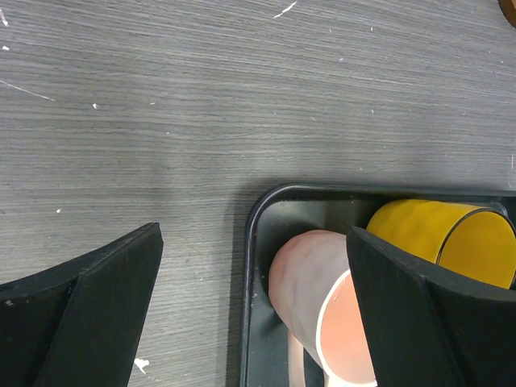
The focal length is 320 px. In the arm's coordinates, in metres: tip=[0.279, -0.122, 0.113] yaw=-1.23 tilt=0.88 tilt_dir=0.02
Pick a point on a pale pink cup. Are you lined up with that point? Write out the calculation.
Pale pink cup: pixel (312, 296)
Spot straight below the gripper: (207, 209)
Error right in the picture: about 0.046 m
Error up in the picture: about -0.045 m
Picture right, in the arm's axes = (cos(yaw), sin(yaw)) = (cos(-1.23), sin(-1.23)) = (0.334, -0.942)
Picture up, in the arm's axes = (-sin(yaw), cos(yaw)) = (0.942, 0.334)
Move = error right * picture right + error up * picture up = 0.046 * (0.334, -0.942) + (-0.045) * (0.942, 0.334) = (-0.027, -0.058) m
Goal = tip + move = (0.279, -0.122) + (-0.027, -0.058) = (0.252, -0.180) m
Distance to move = sqrt((-0.027)^2 + (-0.058)^2) = 0.064 m
Lined up (within 0.02 m)? 0.064 >= 0.02, so no
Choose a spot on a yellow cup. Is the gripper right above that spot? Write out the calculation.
Yellow cup: pixel (470, 239)
Spot straight below the gripper: (207, 209)
Error right in the picture: about 0.211 m
Error up in the picture: about -0.025 m
Picture right, in the arm's axes = (cos(yaw), sin(yaw)) = (cos(-1.23), sin(-1.23)) = (0.334, -0.942)
Picture up, in the arm's axes = (-sin(yaw), cos(yaw)) = (0.942, 0.334)
Move = error right * picture right + error up * picture up = 0.211 * (0.334, -0.942) + (-0.025) * (0.942, 0.334) = (0.047, -0.207) m
Goal = tip + move = (0.279, -0.122) + (0.047, -0.207) = (0.326, -0.329) m
Distance to move = sqrt(0.047^2 + (-0.207)^2) = 0.212 m
Lined up (within 0.02 m)? 0.212 >= 0.02, so no
